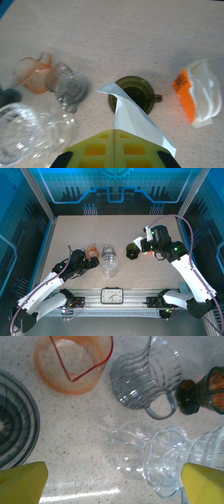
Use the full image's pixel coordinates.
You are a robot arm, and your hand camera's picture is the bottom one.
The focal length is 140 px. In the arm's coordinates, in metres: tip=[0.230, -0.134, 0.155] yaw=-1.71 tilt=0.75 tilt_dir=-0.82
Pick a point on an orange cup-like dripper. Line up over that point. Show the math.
Orange cup-like dripper: at (73, 364)
Going straight down, the gripper lands at: (69, 447)
Offset right in the image ≈ 0.003 m
Offset up in the image ≈ 0.140 m
Image right, in the arm's axes = (cos(yaw), sin(yaw)) = (cos(-1.71), sin(-1.71)) = (-0.139, -0.990)
Image up, in the arm's axes = (-sin(yaw), cos(yaw)) = (0.990, -0.139)
Move = offset right × image right + offset up × image up = 0.003 × (-0.139, -0.990) + 0.140 × (0.990, -0.139) = (0.138, -0.022) m
Target = tip + move = (0.230, -0.134) + (0.138, -0.022) = (0.368, -0.156) m
Length of the move = √(0.138² + (-0.022)²) = 0.140 m
Lined up before moving (within 0.02 m)? 0.140 ≥ 0.02, so no
